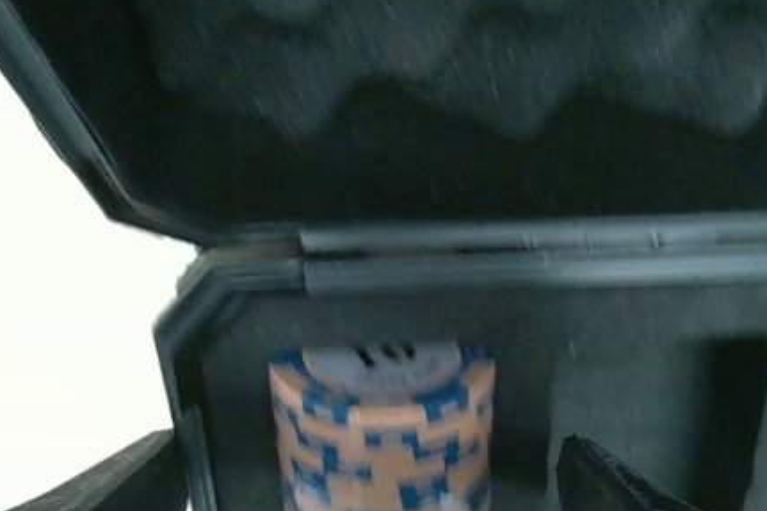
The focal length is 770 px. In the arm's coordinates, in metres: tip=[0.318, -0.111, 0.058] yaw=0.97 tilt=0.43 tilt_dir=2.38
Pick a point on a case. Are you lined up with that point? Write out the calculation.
Case: pixel (630, 136)
Spot straight below the gripper: (374, 448)
Offset right in the picture: about 0.039 m
Offset up in the picture: about 0.061 m
Picture right, in the arm's axes = (cos(yaw), sin(yaw)) = (cos(0.97), sin(0.97)) = (0.565, 0.825)
Picture up, in the arm's axes = (-sin(yaw), cos(yaw)) = (-0.825, 0.565)
Move = offset right * picture right + offset up * picture up = 0.039 * (0.565, 0.825) + 0.061 * (-0.825, 0.565) = (-0.028, 0.067) m
Target = tip + move = (0.318, -0.111) + (-0.028, 0.067) = (0.290, -0.044) m
Length of the move = sqrt((-0.028)^2 + 0.067^2) = 0.073 m
Lined up (within 0.02 m)? 0.073 >= 0.02, so no
